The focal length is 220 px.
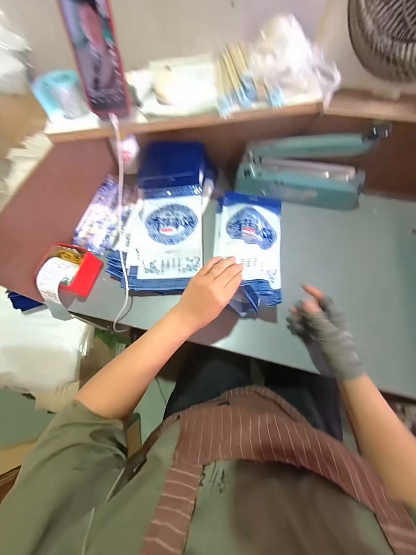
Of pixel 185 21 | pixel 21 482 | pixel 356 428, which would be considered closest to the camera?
pixel 21 482

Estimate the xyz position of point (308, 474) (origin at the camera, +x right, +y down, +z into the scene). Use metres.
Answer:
(0.101, 0.197, 0.217)

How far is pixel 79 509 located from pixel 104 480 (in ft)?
0.102

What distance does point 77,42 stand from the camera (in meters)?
0.365

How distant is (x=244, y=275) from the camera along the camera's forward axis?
1.349 feet

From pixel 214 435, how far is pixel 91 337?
0.590 meters

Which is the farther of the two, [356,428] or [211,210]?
[211,210]

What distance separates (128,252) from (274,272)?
33.8cm

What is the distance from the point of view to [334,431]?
470mm

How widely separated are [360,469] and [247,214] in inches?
17.56

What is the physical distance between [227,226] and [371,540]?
0.465m

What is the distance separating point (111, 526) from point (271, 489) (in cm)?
13.8

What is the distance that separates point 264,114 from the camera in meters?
0.435

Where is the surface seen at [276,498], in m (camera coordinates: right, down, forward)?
(0.061, 0.197, 0.192)

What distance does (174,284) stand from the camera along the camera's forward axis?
19.17 inches

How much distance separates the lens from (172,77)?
0.479m

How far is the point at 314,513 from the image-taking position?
185 mm

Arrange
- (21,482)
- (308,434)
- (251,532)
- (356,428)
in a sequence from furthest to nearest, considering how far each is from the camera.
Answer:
(356,428), (308,434), (21,482), (251,532)

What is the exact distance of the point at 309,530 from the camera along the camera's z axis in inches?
6.83

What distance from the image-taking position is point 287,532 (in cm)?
16.9

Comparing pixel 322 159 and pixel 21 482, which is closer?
pixel 21 482

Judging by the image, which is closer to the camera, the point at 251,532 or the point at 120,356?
the point at 251,532

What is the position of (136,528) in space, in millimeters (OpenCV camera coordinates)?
(-58, 203, 175)
